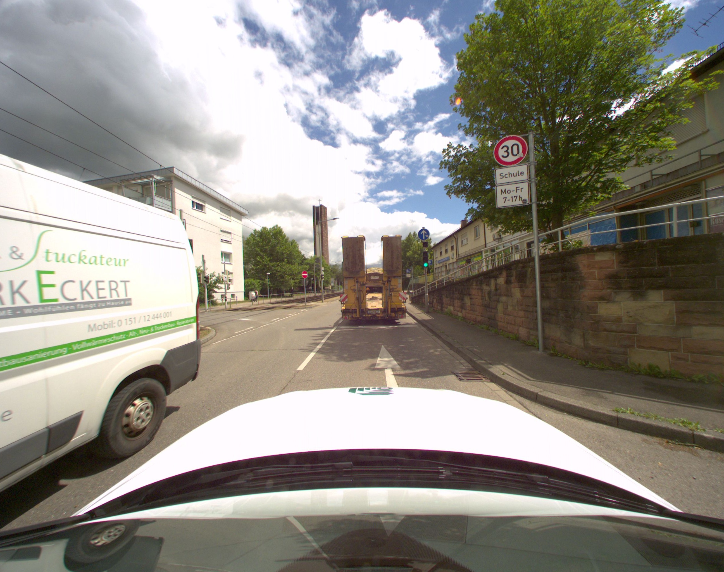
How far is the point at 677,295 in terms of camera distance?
141 inches

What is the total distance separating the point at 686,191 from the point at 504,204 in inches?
413

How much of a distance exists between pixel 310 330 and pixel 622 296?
27.0 ft

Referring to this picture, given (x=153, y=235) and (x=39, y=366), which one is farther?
(x=153, y=235)

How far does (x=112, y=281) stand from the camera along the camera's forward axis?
2364 mm

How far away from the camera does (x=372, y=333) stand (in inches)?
344

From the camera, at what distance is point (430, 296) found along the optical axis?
49.4 ft

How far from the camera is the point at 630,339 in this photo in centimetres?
393

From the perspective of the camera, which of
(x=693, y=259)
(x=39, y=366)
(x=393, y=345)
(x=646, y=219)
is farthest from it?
(x=646, y=219)

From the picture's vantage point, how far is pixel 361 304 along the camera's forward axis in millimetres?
10023

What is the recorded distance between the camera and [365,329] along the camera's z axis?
9.76 metres

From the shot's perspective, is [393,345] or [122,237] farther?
[393,345]

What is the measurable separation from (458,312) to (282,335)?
6515 mm

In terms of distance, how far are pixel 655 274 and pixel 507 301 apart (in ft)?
9.95

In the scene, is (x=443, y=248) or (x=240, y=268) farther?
(x=443, y=248)

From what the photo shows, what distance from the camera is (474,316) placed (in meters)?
8.86

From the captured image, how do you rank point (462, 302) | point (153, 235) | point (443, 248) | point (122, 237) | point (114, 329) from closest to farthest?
point (114, 329) < point (122, 237) < point (153, 235) < point (462, 302) < point (443, 248)

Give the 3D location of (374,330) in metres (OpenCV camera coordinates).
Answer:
(0.27, 1.57, 9.39)

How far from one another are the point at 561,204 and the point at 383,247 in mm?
5609

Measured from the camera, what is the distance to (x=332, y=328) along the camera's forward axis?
33.1ft

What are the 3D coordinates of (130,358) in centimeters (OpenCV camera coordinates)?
(-216, 67, 247)

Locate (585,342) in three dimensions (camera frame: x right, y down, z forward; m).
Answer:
(3.51, 0.93, 4.35)

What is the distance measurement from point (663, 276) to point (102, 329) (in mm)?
6399
